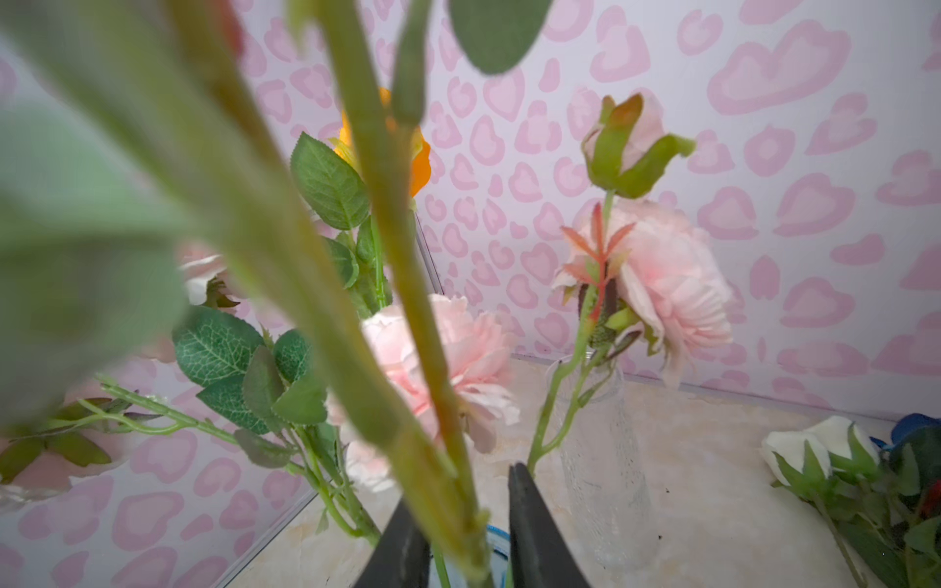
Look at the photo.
Question: If the gripper must avoid moving toward the green stem seen at (x=818, y=501), should it shift left or right in the camera image?
(A) right
(B) left
Answer: B

Question: If you trim the photo inward from its right edge, which gets cut off first, the vase seen at (x=609, y=495) or the green stem seen at (x=818, y=501)?
(A) the vase
(B) the green stem
Answer: B

